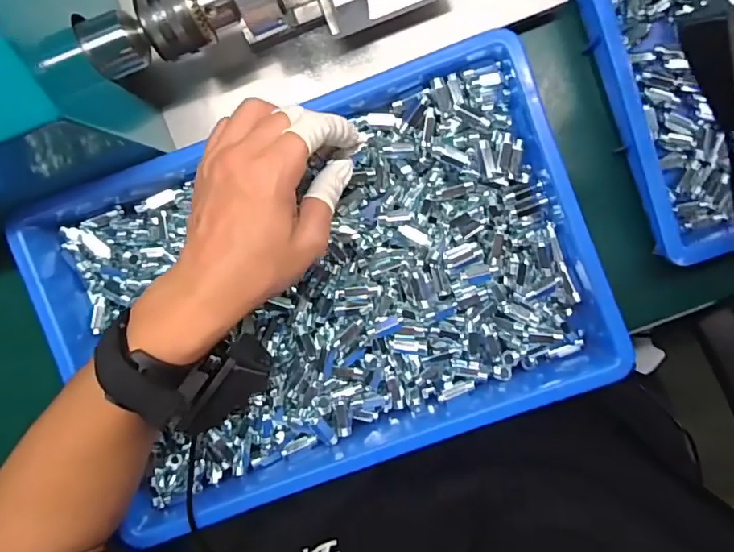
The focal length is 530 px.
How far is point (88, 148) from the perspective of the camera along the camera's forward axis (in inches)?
14.99

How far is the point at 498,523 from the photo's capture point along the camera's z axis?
0.925 ft

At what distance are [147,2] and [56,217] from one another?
17.8cm

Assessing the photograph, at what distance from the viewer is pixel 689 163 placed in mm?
380

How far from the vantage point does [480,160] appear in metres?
0.361

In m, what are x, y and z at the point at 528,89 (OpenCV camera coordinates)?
(0.108, -0.124, 0.340)

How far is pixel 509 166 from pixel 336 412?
215mm

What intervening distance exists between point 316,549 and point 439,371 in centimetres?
13.9

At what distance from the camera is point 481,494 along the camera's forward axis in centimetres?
30.8

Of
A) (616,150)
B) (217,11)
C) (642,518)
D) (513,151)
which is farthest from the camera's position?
(616,150)

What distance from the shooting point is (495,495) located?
30.3 centimetres

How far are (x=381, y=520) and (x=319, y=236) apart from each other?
168mm

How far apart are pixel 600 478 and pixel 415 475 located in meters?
0.115

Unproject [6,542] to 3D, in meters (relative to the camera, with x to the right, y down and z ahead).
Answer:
(-0.200, 0.147, 0.307)

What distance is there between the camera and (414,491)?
0.330 meters

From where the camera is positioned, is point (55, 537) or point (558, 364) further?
point (558, 364)

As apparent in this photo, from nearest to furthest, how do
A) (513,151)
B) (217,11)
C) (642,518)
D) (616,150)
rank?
(642,518), (217,11), (513,151), (616,150)

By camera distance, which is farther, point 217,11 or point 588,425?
point 588,425

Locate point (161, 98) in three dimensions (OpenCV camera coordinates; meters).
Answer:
(-0.149, -0.129, 0.379)

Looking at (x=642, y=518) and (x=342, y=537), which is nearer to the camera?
(x=642, y=518)

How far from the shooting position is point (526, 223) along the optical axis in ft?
1.247

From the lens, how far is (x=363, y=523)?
1.036 feet

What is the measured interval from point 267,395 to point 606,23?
0.353m
